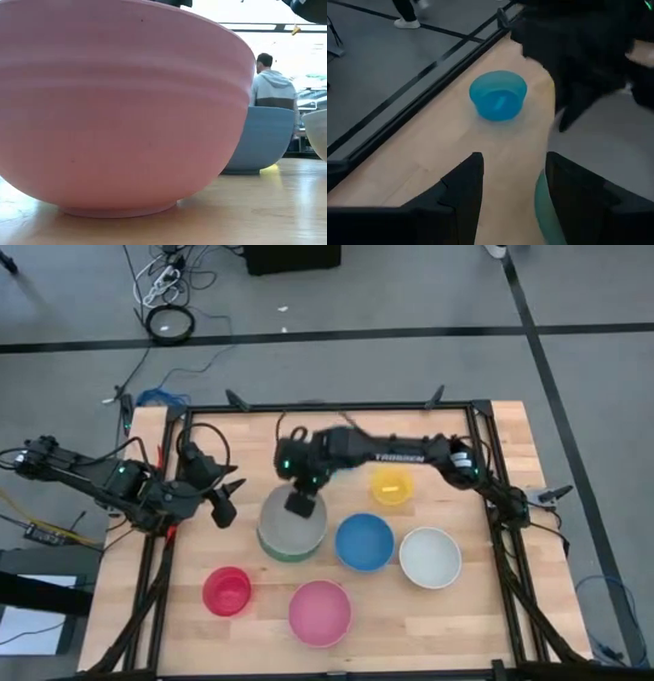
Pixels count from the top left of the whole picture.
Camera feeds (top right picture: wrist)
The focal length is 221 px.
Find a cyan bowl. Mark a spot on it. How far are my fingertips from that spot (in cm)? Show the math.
Where the fingertips would meet: pixel (516, 163), depth ≈ 11.0 cm
Cyan bowl: pixel (497, 95), depth ≈ 50.2 cm
Forward = object depth - fingertip depth = 50.2 - 11.0 = 39.2 cm
Right of the fingertips ≈ -0.6 cm
Down from the fingertips ≈ -8.5 cm
Total distance = sqrt(forward^2 + right^2 + down^2) = sqrt(39.2^2 + (-0.6)^2 + (-8.5)^2) = 40.1 cm
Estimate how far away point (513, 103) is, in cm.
47.7
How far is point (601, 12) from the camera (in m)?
0.166
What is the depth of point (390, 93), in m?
1.733
